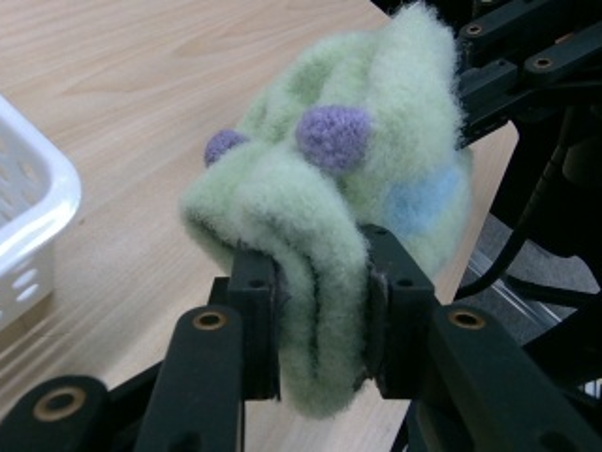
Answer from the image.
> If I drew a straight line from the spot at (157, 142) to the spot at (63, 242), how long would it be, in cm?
About 8.1 cm.
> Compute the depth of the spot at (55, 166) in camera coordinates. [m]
Its depth is about 0.113 m.
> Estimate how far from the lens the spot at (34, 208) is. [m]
That's 0.104 m.
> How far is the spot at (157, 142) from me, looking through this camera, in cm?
23.5 cm.
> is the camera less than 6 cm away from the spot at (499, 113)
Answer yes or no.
no
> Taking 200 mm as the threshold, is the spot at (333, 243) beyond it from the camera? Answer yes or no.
no
